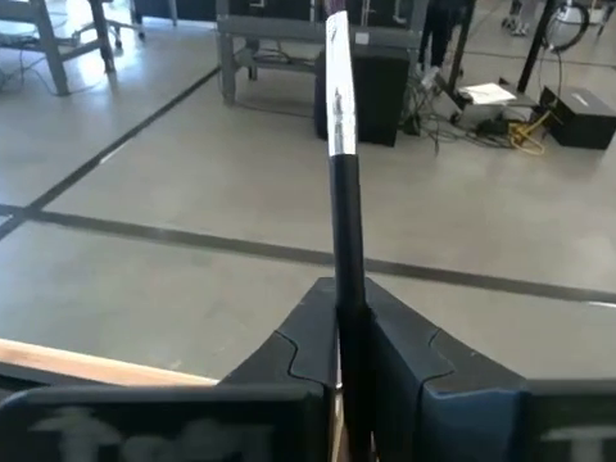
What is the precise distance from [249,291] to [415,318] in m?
1.388

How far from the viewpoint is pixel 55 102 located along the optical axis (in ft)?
8.782

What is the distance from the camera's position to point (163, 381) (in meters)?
0.202

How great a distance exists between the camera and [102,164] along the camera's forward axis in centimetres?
206.9

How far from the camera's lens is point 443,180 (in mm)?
2106

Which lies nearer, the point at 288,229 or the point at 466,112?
the point at 288,229

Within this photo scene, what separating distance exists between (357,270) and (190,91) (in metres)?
3.129

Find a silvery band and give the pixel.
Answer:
[340, 148]

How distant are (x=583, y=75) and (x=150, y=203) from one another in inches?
153.22

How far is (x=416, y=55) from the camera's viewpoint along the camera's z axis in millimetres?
2329

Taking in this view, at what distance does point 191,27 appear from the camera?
443.8 centimetres

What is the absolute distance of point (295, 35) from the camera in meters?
2.518

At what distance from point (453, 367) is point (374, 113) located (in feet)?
7.779

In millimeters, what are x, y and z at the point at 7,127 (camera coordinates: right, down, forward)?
(-1696, -582, 2340)

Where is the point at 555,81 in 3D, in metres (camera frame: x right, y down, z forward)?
(1.963, -1.187, 3.253)

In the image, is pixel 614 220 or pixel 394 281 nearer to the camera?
pixel 394 281

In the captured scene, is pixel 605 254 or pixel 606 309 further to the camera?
pixel 605 254

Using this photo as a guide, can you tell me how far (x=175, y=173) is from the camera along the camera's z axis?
2026 mm
